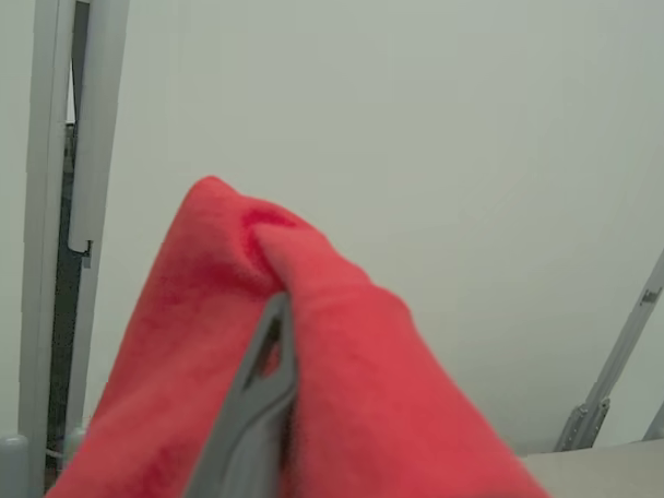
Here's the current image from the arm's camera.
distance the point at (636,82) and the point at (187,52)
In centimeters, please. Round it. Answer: About 69 centimeters apart.
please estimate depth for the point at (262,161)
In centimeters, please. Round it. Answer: Somewhere near 63 centimeters.
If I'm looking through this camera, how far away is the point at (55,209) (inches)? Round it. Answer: Roughly 22 inches from the viewpoint.
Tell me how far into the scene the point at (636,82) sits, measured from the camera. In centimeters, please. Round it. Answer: Close to 85 centimeters.
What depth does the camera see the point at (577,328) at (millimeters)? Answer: Close to 1077 millimeters.
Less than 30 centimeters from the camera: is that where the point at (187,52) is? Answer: no
